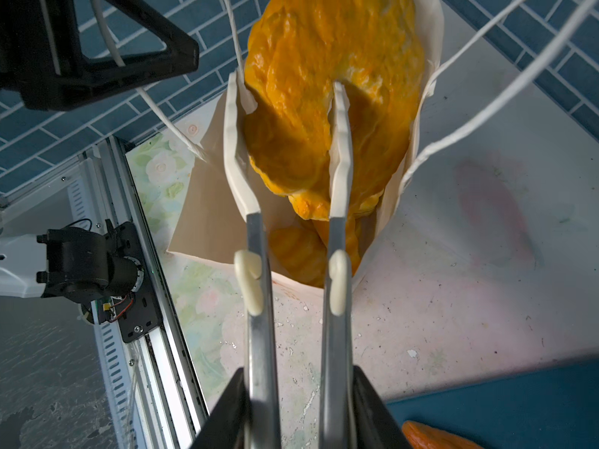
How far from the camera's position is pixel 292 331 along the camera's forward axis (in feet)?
1.255

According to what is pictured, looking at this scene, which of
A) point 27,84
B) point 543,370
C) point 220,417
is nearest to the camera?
point 220,417

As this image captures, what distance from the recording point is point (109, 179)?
1.728 ft

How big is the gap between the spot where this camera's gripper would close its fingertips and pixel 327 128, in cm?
11.6

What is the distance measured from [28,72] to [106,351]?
45.7cm

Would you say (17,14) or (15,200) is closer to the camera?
(17,14)

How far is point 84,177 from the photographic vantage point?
0.537m

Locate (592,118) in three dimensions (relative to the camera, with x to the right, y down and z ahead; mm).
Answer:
(457, -157, 410)

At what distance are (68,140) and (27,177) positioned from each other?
130 mm

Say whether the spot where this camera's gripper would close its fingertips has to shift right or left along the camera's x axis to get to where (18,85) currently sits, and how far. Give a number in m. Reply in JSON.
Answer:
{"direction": "left", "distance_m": 0.126}

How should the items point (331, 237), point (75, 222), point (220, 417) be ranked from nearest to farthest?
point (220, 417), point (331, 237), point (75, 222)

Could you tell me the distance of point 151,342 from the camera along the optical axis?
1.354 ft

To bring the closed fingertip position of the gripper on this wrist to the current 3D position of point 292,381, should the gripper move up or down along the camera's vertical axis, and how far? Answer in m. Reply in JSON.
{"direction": "down", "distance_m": 0.161}

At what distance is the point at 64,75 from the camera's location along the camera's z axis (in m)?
0.119

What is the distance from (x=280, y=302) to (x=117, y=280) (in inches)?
10.17

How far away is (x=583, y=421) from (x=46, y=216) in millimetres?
934

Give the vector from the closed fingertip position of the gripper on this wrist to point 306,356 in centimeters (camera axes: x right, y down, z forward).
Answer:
(1.4, 13.0, 27.7)

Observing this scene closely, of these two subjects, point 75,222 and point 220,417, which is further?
point 75,222

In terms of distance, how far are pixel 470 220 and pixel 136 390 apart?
0.580 m

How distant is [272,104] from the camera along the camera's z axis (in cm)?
13.5

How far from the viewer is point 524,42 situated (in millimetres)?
449

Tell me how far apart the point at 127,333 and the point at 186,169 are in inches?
11.60

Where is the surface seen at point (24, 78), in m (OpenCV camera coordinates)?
(-0.124, -0.061, 0.115)

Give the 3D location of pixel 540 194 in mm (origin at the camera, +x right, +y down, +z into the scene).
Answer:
(358, -42, 385)

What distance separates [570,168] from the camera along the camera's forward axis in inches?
15.37

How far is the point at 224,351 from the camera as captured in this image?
1.280 ft
